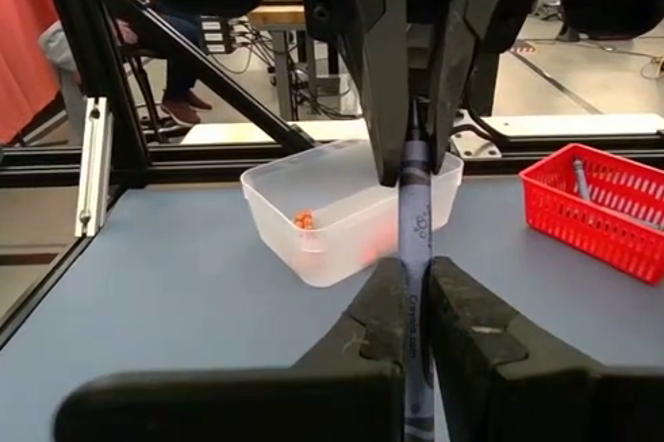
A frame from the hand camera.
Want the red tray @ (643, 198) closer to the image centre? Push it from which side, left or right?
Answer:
right
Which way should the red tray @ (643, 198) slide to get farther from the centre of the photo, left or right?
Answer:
right
